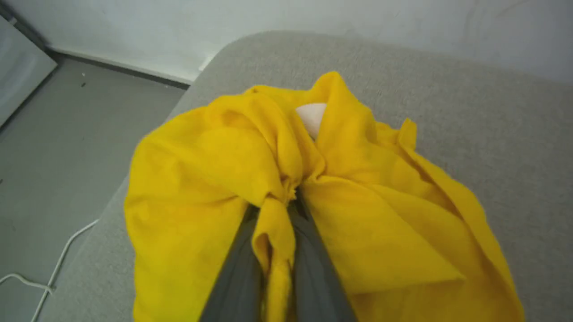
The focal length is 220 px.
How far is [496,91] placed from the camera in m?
0.201

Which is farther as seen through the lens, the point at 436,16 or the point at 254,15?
the point at 254,15

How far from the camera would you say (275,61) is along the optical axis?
0.263 m

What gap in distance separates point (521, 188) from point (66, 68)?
1.571 metres

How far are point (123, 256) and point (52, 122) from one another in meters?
1.135

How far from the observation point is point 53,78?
99.0 centimetres

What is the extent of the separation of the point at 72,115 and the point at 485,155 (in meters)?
1.286

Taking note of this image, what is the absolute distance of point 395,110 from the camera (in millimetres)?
199

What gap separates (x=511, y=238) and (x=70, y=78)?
1.513 meters

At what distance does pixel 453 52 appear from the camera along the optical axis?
316mm

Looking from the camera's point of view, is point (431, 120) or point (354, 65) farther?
point (354, 65)

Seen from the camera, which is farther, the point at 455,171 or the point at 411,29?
the point at 411,29

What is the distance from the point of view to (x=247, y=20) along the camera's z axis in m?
0.439

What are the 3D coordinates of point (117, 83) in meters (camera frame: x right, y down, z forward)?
(-0.723, -0.312, 0.913)

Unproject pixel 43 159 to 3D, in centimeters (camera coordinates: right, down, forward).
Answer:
(-93.7, 1.3, 79.4)

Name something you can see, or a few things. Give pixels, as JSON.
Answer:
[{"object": "thin shirt", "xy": [201, 179]}]

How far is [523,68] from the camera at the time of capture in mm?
287

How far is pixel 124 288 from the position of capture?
0.550 ft
